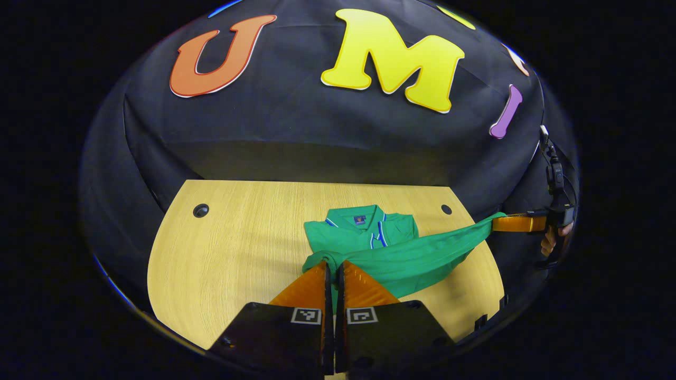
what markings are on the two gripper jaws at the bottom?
each one has a small black and white square tag on it.
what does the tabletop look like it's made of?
light wood or wood-look laminate
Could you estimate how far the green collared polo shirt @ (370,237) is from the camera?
42.0 cm
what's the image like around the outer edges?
dark, with fisheye distortion
